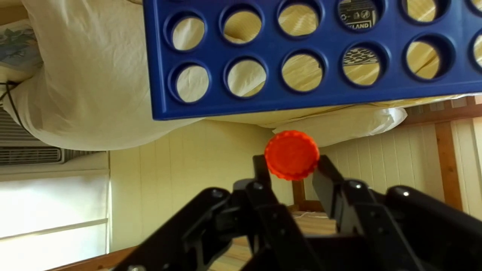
To centre the blue board @ (452, 32) in the photo, should the blue board @ (452, 32) be slid left or right, as seen from the camera? -> Left.
If something struck the blue board @ (452, 32) on its left as seen in the photo, would the blue board @ (452, 32) move toward the middle or the edge of the frame? -> The edge.
